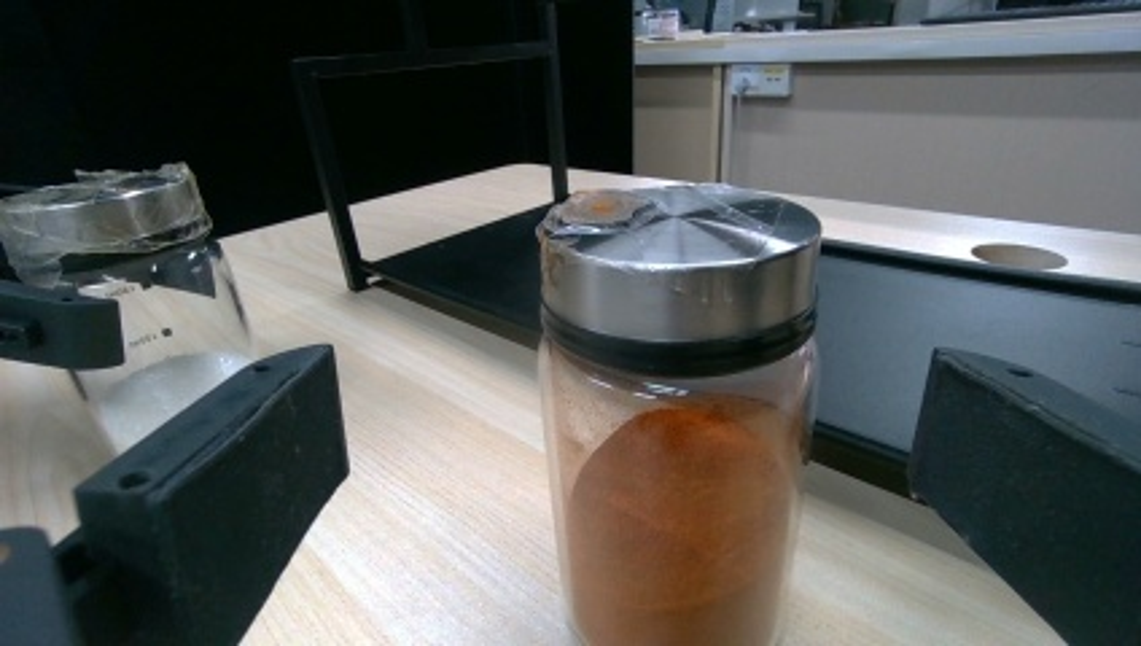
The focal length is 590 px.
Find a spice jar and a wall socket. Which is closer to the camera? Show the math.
Spice jar: pixel (679, 262), depth ≈ 10.9 cm
Wall socket: pixel (757, 79), depth ≈ 163.5 cm
Compare the depths: 10.9 < 163.5
Closer: spice jar
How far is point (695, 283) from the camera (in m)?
0.109
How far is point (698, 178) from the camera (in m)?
1.878
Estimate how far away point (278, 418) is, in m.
0.074
